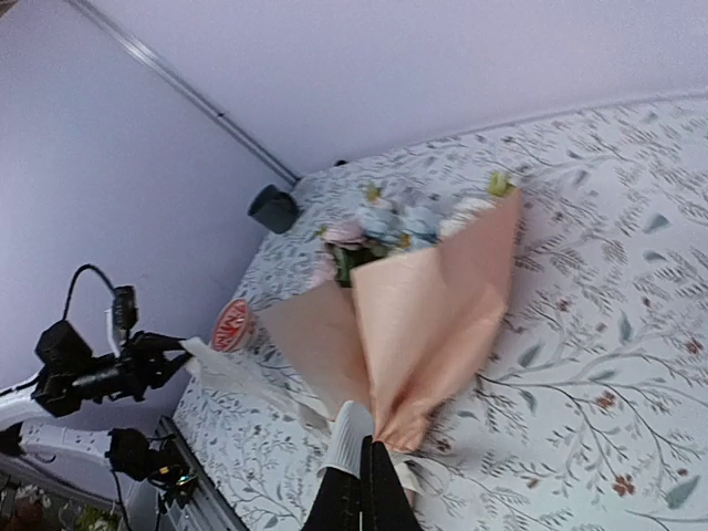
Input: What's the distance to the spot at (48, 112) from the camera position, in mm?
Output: 616
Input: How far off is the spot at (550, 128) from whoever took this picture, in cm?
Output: 46.7
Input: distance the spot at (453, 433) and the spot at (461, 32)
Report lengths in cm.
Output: 50.6
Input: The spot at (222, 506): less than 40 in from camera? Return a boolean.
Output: true
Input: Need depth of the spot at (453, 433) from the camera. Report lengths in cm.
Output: 34.1
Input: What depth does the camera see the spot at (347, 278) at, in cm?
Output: 45.5
